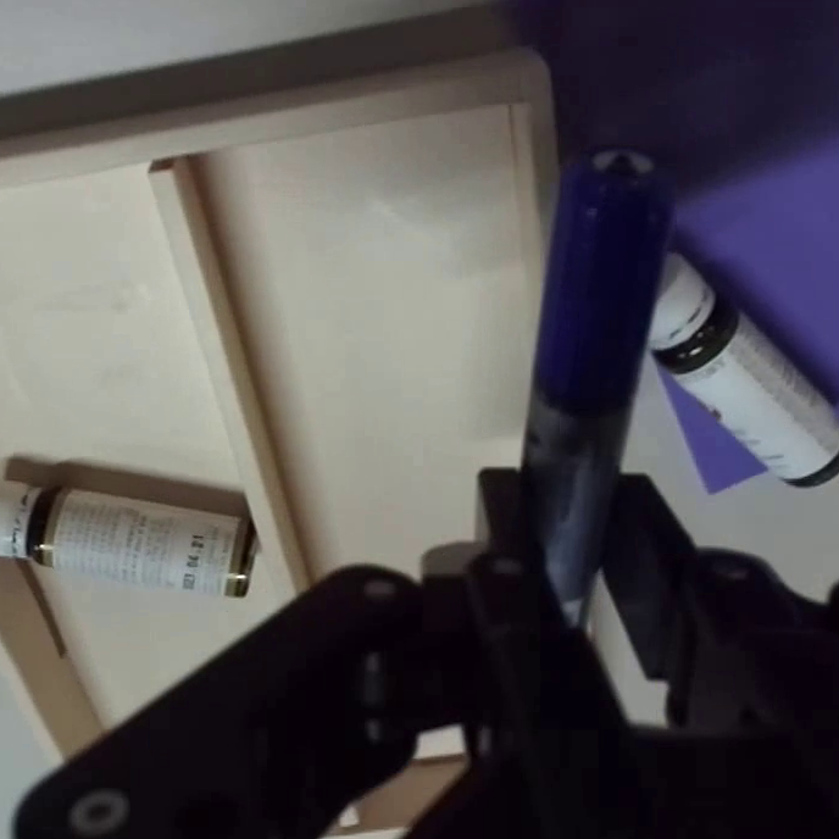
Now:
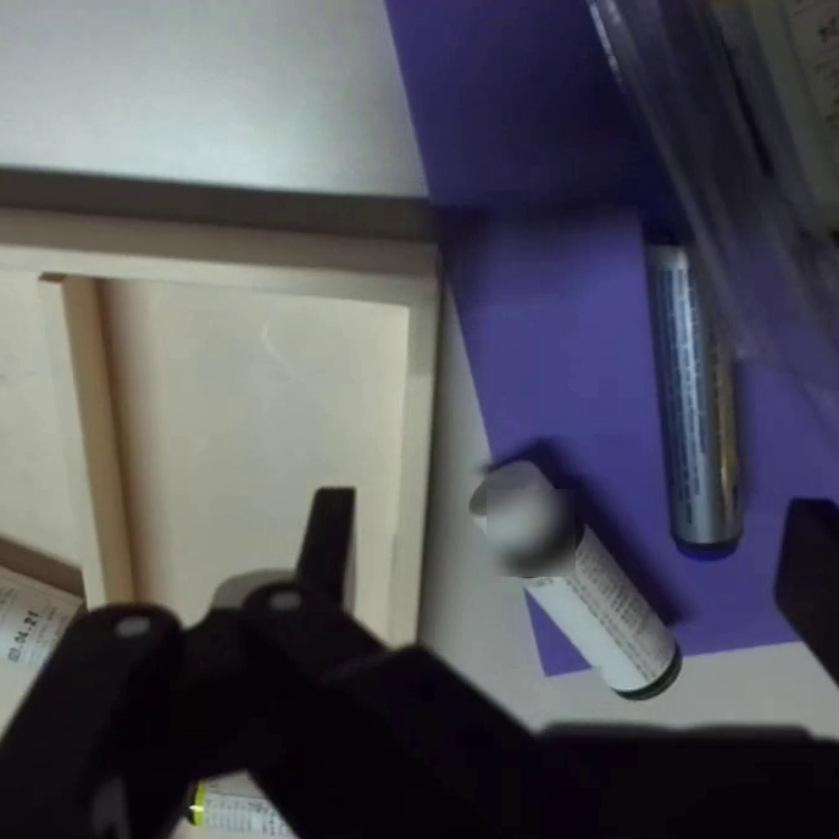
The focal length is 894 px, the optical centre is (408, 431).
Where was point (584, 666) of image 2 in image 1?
[752, 470]
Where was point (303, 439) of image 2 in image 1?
[426, 294]
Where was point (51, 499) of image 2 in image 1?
[192, 422]
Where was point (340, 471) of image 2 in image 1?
[471, 315]
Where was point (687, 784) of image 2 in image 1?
on the gripper
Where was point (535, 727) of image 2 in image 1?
[711, 550]
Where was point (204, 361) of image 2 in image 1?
[314, 234]
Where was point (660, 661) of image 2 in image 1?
[837, 435]
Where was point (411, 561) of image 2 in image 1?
hidden
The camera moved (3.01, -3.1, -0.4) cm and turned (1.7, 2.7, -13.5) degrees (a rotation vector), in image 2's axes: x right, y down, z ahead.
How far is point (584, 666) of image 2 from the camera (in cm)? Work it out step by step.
In image 1: (752, 470)
Lens distortion: small
Without the rotation = (752, 470) rotated by (-1.7, -2.7, 13.5) degrees = (684, 569)
Disparity in x = 684 - 584 = 100 px
Pixels from centre = 684 - 408 = 276 px
Depth = (focal length * move right - pixels from centre * move ahead) / disparity = (894 * 3.01 - 276 * (-0.4)) / 100 = (2690.94 - (-110.4)) / 100 = 2801.34 / 100 = 28.0 cm
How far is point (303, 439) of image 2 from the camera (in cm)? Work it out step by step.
In image 1: (426, 294)
Lens distortion: small
Without the rotation = (426, 294) rotated by (-1.7, -2.7, 13.5) degrees = (413, 324)
Disparity in y = 324 - 439 = -115 px
Pixels from centre = 324 - 431 = -107 px
Depth = (focal length * move down - pixels from centre * move ahead) / disparity = (894 * (-3.1) - (-107) * (-0.4)) / (-115) = (-2771.4 - 42.8) / (-115) = -2814.2 / (-115) = 24.5 cm
